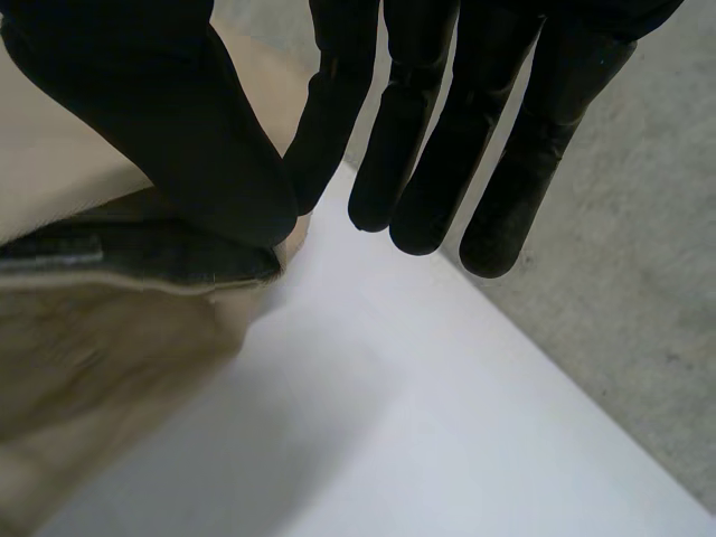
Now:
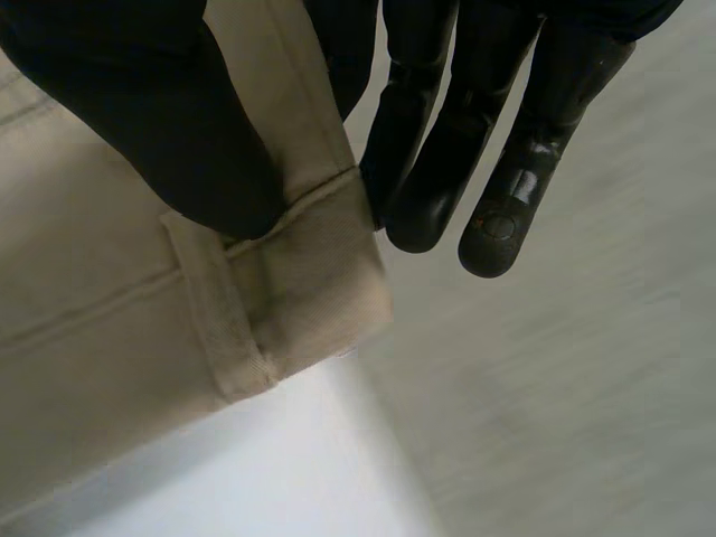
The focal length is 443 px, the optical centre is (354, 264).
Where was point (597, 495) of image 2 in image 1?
out of view
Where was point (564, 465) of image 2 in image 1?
out of view
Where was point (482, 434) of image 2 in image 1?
[679, 333]
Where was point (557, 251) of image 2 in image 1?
[705, 128]
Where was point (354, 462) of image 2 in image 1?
[557, 393]
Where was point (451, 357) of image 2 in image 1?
[620, 268]
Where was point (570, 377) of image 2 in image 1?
out of view
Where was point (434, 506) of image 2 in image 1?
[648, 420]
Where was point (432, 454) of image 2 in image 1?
[629, 369]
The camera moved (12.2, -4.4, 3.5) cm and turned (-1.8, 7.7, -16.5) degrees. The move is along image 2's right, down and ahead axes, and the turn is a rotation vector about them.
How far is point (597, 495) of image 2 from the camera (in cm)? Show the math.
Match in image 1: out of view, so can't triangulate
Depth ~ 48.4 cm
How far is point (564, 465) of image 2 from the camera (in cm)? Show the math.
Match in image 1: out of view, so can't triangulate
Depth ~ 49.7 cm
